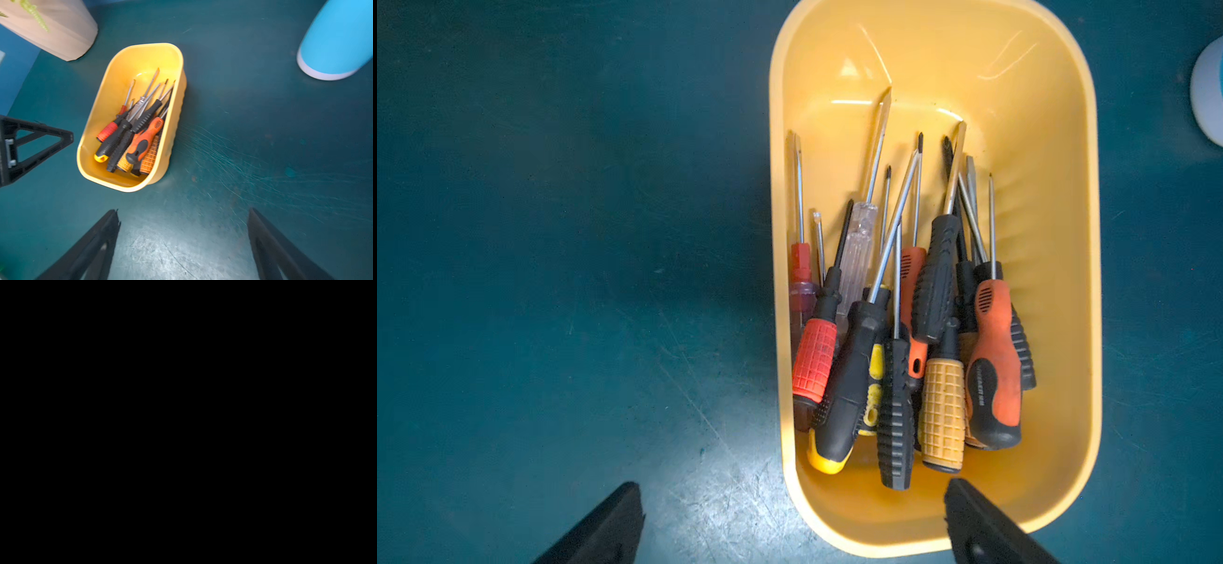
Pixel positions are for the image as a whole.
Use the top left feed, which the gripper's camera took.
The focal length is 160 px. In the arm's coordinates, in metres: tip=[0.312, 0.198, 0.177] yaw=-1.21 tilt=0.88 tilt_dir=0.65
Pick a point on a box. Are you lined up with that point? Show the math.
Box: at (105, 97)
Going straight down, the gripper lands at: (213, 210)
Error right in the picture ≈ -0.197 m
Error up in the picture ≈ 0.195 m
Picture right, in the arm's axes = (cos(yaw), sin(yaw)) = (cos(-1.21), sin(-1.21)) = (0.353, -0.936)
Picture up, in the arm's axes = (-sin(yaw), cos(yaw)) = (0.936, 0.353)
Move = error right × picture right + error up × picture up = -0.197 × (0.353, -0.936) + 0.195 × (0.936, 0.353) = (0.113, 0.253) m
Goal = tip + move = (0.312, 0.198) + (0.113, 0.253) = (0.425, 0.451) m
Distance to move = √(0.113² + 0.253²) = 0.277 m
Lined up (within 0.02 m)? 0.277 ≥ 0.02, so no
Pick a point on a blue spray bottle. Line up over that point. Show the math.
Blue spray bottle: at (343, 41)
Going straight down, the gripper lands at: (213, 210)
Error right in the picture ≈ 0.179 m
Error up in the picture ≈ 0.185 m
Picture right, in the arm's axes = (cos(yaw), sin(yaw)) = (cos(-1.21), sin(-1.21)) = (0.353, -0.936)
Picture up, in the arm's axes = (-sin(yaw), cos(yaw)) = (0.936, 0.353)
Move = error right × picture right + error up × picture up = 0.179 × (0.353, -0.936) + 0.185 × (0.936, 0.353) = (0.236, -0.102) m
Goal = tip + move = (0.312, 0.198) + (0.236, -0.102) = (0.548, 0.096) m
Distance to move = √(0.236² + (-0.102)²) = 0.257 m
Lined up to begin with (within 0.02 m)? 0.257 ≥ 0.02, so no
